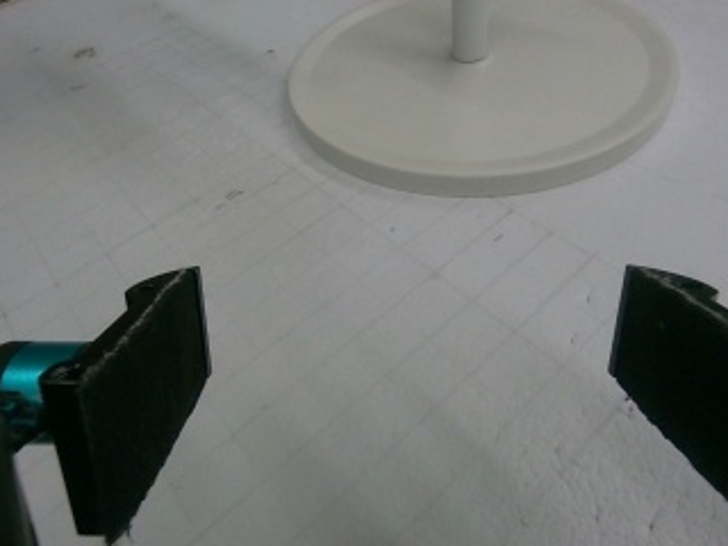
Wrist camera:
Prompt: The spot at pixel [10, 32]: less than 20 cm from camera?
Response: No.

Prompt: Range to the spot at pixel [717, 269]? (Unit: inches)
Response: Around 7.1 in.

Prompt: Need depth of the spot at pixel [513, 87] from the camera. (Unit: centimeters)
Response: Around 24.9 cm.

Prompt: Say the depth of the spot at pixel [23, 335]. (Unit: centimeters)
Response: Around 20.1 cm.

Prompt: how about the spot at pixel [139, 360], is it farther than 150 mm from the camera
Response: No.

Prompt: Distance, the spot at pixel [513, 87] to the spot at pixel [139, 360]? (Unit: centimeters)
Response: Around 23.2 cm.

